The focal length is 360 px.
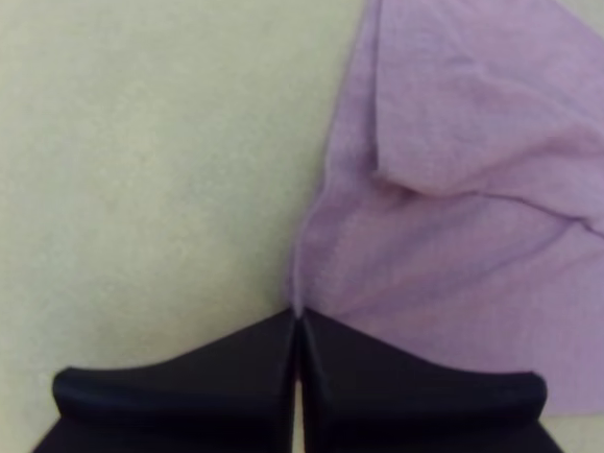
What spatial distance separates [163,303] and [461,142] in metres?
0.122

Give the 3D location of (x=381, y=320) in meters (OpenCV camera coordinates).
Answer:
(0.027, 0.032, 0.116)

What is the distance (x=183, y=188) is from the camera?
0.116 meters

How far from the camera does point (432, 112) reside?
12.5 centimetres

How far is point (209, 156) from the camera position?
0.119m

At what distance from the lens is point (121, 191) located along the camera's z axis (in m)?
0.113

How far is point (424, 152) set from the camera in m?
0.120

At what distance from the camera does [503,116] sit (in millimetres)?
132

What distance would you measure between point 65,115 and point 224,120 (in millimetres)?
64

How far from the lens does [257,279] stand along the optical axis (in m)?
0.118

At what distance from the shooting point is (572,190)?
0.140 metres

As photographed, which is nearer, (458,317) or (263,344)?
(263,344)

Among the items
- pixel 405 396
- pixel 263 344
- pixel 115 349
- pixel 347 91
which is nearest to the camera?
pixel 405 396

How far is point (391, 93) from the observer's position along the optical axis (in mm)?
126

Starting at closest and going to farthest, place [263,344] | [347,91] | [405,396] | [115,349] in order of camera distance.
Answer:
[405,396]
[263,344]
[115,349]
[347,91]

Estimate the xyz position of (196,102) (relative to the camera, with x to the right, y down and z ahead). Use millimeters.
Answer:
(-38, -44, 120)

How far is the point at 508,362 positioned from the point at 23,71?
24.5cm

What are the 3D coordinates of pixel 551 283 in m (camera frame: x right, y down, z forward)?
(0.117, 0.027, 0.139)

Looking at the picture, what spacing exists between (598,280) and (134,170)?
22.8 centimetres

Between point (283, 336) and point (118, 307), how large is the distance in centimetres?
6.6

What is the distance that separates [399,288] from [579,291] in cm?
11.3

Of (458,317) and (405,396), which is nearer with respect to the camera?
(405,396)

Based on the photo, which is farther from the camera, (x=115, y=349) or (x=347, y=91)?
(x=347, y=91)
